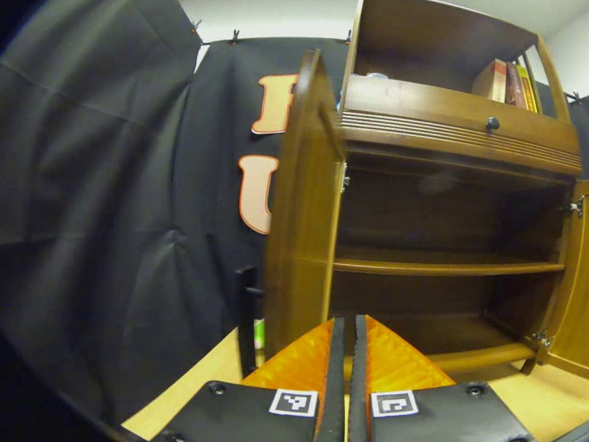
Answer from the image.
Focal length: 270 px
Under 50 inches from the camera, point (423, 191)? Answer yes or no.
yes
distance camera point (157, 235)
roughly 33.8 inches
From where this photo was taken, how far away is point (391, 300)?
roughly 29.7 inches
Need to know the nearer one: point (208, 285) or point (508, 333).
point (508, 333)
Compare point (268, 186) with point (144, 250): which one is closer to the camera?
point (144, 250)
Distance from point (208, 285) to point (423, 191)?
roughly 35.7 inches
